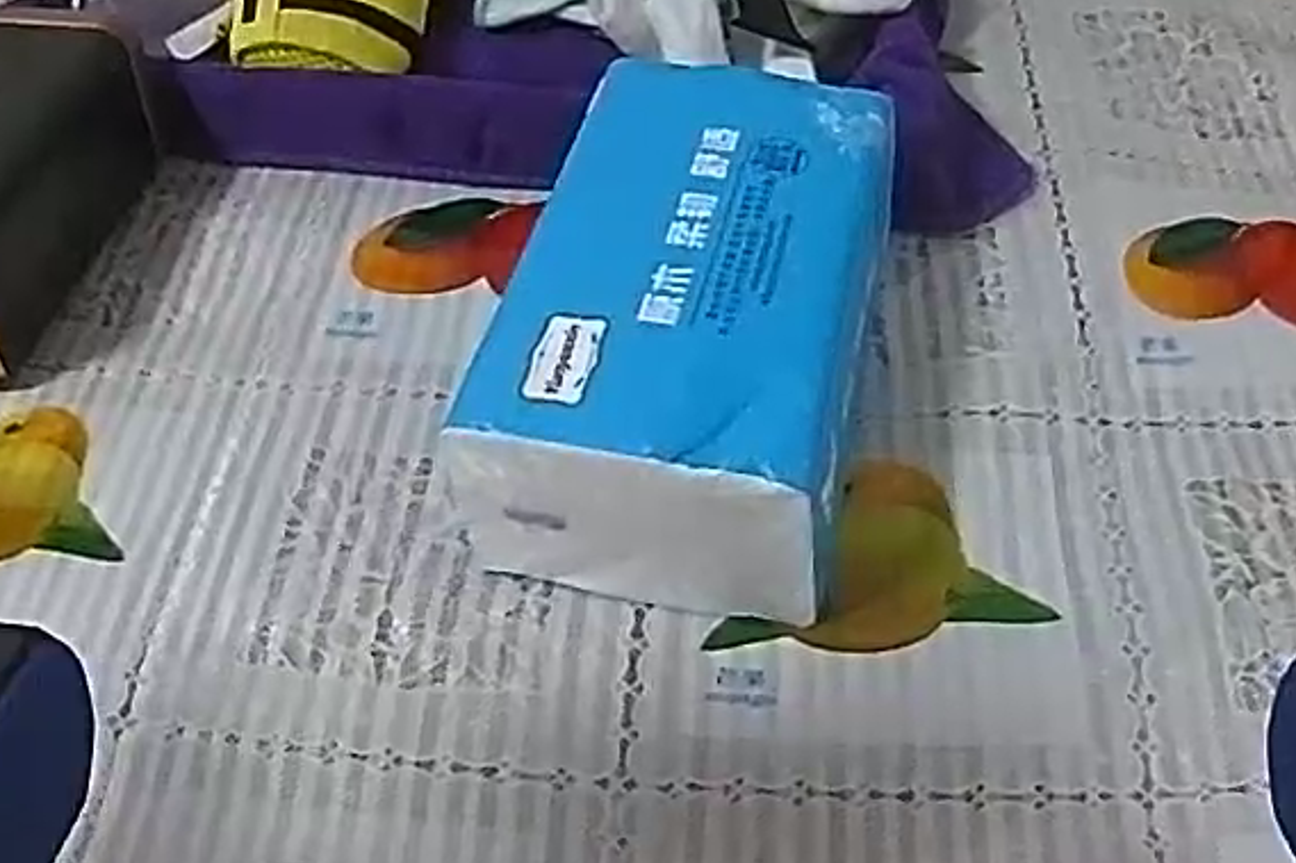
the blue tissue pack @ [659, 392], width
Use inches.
Just about 3.5 in.
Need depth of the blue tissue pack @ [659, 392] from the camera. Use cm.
32.1 cm.
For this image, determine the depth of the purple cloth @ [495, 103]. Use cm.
I'd say 45.2 cm.
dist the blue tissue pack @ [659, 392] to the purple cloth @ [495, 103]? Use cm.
16.2 cm or so.
